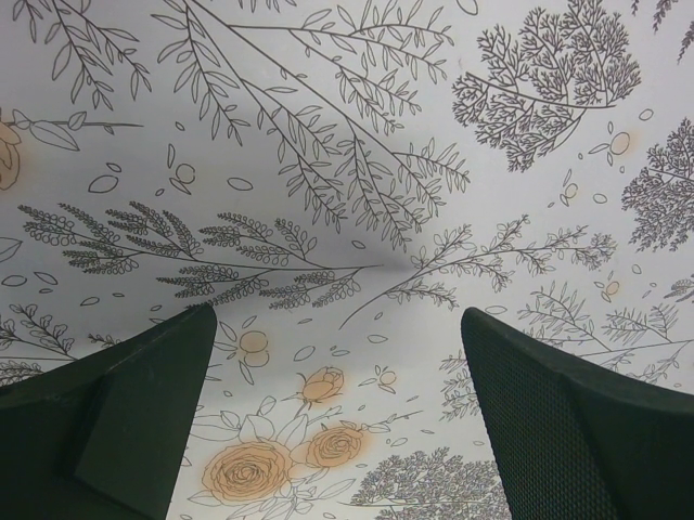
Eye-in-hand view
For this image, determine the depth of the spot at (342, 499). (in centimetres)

The camera is 21.8 centimetres from the spot at (342, 499).

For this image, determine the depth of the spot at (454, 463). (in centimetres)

The camera is 23.0 centimetres from the spot at (454, 463).

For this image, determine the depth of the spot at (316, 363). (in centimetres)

The camera is 17.5 centimetres from the spot at (316, 363).

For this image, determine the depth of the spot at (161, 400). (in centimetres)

The camera is 10.6 centimetres from the spot at (161, 400).

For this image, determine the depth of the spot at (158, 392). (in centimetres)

The camera is 10.6 centimetres from the spot at (158, 392).

